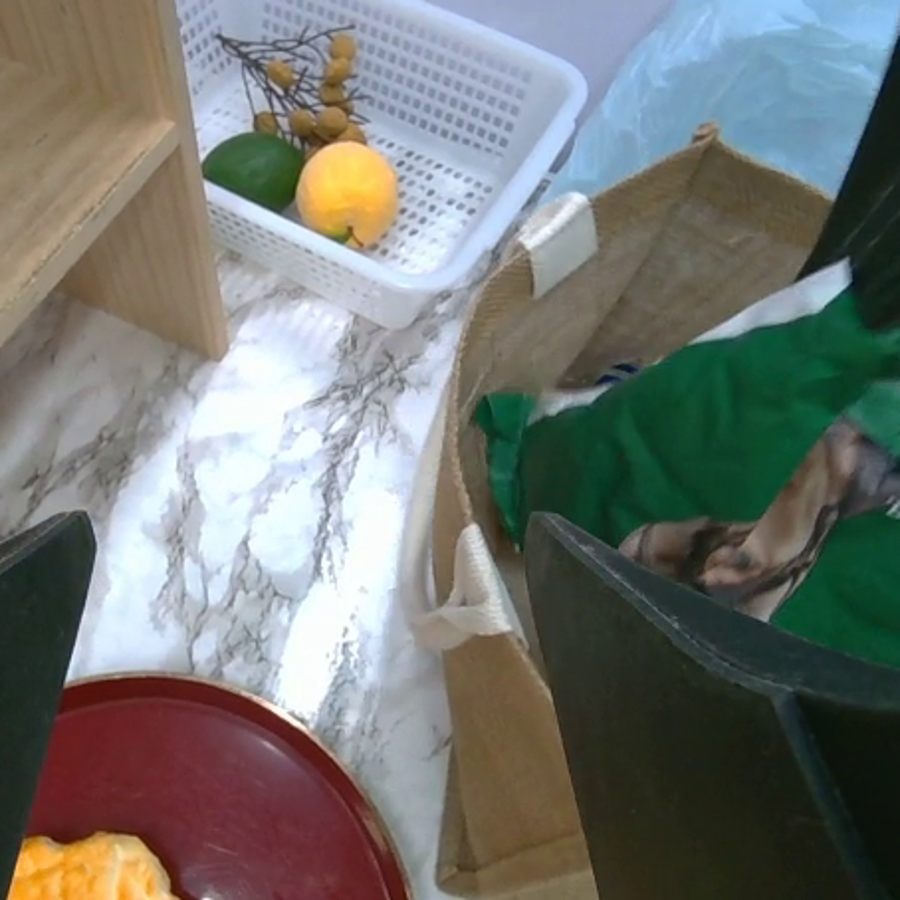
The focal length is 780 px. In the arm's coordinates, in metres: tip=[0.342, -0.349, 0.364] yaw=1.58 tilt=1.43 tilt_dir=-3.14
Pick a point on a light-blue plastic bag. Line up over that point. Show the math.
Light-blue plastic bag: pixel (776, 46)
Spot straight below the gripper: (316, 779)
Error right in the picture: about 0.253 m
Error up in the picture: about 0.344 m
Picture right, in the arm's axes = (cos(yaw), sin(yaw)) = (cos(1.58), sin(1.58)) = (-0.009, 1.000)
Picture up, in the arm's axes = (-sin(yaw), cos(yaw)) = (-1.000, -0.009)
Move = error right * picture right + error up * picture up = 0.253 * (-0.009, 1.000) + 0.344 * (-1.000, -0.009) = (-0.346, 0.250) m
New position = tip + move = (0.342, -0.349) + (-0.346, 0.250) = (-0.004, -0.099) m
Length of the move = sqrt((-0.346)^2 + 0.250^2) = 0.427 m
Lined up already (within 0.02 m)? 0.427 >= 0.02, so no
